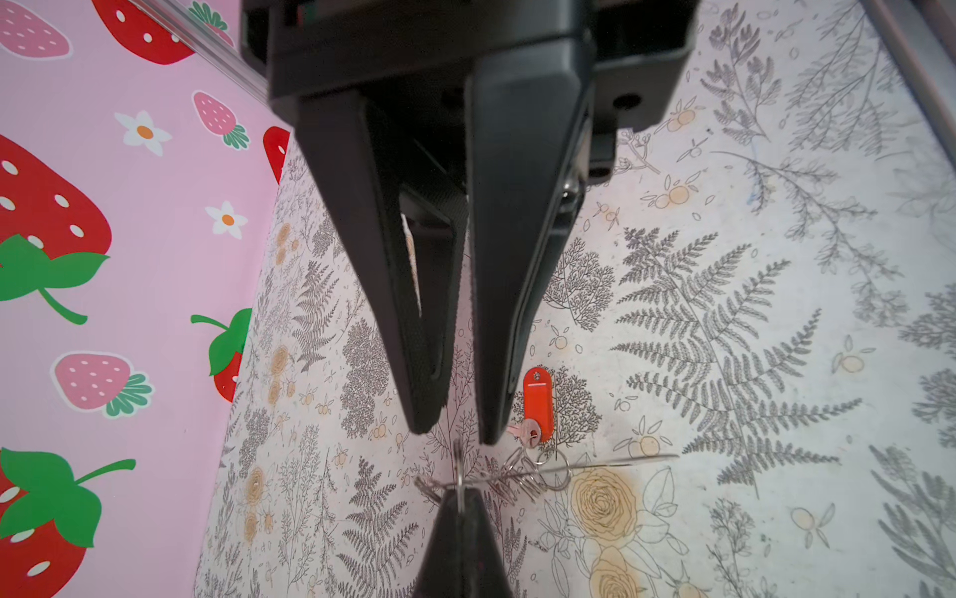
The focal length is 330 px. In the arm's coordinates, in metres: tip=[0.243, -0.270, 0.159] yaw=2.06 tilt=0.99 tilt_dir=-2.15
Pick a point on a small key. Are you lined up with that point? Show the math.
Small key: at (531, 432)
Spot straight below the gripper: (605, 473)
Gap right in the picture ~ -0.047 m
Gap up in the picture ~ 0.024 m
Picture right, in the arm's axes = (cos(yaw), sin(yaw)) = (cos(2.06), sin(2.06)) = (-0.470, 0.883)
Picture up, in the arm's axes = (-sin(yaw), cos(yaw)) = (-0.883, -0.470)
Move = gap right * picture right + gap up * picture up = -0.047 * (-0.470, 0.883) + 0.024 * (-0.883, -0.470) = (0.001, -0.053) m
Target = tip + move = (0.243, -0.270) + (0.001, -0.053) = (0.244, -0.323) m
Distance to move = sqrt(0.001**2 + (-0.053)**2) = 0.053 m
Lined up (within 0.02 m)? 0.053 >= 0.02, so no
